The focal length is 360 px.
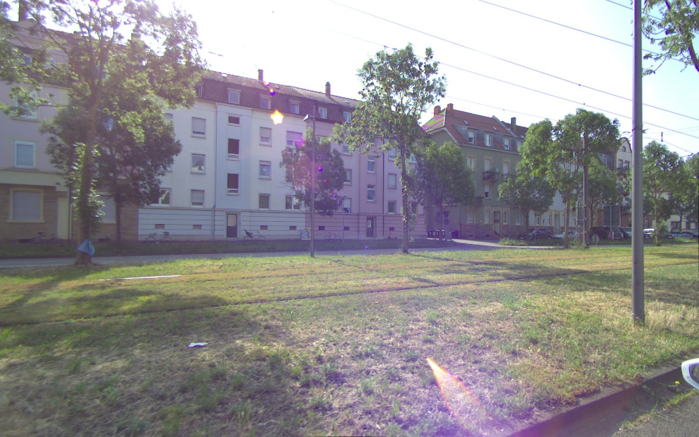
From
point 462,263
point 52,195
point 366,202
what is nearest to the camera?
point 462,263

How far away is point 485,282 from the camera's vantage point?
7.88 metres

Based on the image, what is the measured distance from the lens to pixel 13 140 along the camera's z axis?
82.8 ft

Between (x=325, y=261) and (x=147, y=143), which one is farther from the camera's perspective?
(x=147, y=143)

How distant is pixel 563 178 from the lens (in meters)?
22.2

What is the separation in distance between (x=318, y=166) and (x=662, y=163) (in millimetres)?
28381

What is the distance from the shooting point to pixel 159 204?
3042 centimetres

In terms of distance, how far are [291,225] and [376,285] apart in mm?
29596

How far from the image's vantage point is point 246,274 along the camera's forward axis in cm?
931

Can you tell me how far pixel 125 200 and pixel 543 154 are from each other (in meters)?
29.2

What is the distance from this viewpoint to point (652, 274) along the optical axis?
30.2 ft

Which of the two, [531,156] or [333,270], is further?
[531,156]

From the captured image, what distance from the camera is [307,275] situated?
9.36 m

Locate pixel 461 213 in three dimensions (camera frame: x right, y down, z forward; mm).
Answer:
(14478, -984, 47715)

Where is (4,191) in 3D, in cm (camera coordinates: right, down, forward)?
(-2477, -201, 2552)

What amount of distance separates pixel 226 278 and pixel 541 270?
342 inches

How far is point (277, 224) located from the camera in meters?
35.4

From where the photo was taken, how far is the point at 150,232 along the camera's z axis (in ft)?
98.8

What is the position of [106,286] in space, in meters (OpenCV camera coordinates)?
(-5.16, 1.31, 7.54)

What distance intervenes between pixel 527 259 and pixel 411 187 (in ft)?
19.9

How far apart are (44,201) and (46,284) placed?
25.0m

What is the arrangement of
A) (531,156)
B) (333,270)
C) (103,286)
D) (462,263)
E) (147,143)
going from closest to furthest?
(103,286)
(333,270)
(462,263)
(147,143)
(531,156)

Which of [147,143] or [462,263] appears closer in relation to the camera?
[462,263]
